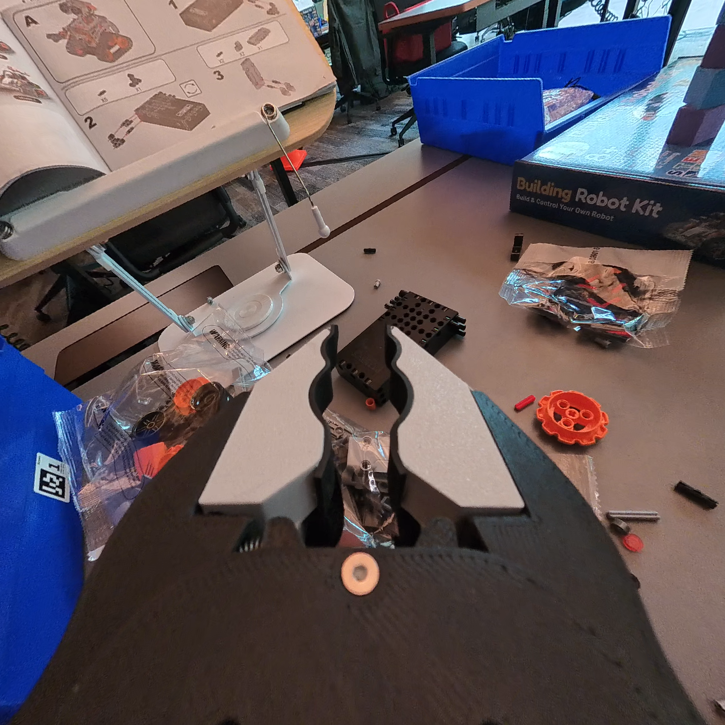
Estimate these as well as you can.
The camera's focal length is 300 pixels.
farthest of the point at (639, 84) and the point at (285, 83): The point at (639, 84)
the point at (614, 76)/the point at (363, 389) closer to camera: The point at (363, 389)
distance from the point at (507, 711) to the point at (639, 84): 62.8 centimetres
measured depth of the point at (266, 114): 22.7 centimetres
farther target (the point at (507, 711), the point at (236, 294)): The point at (236, 294)
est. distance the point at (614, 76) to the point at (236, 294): 63.0 centimetres
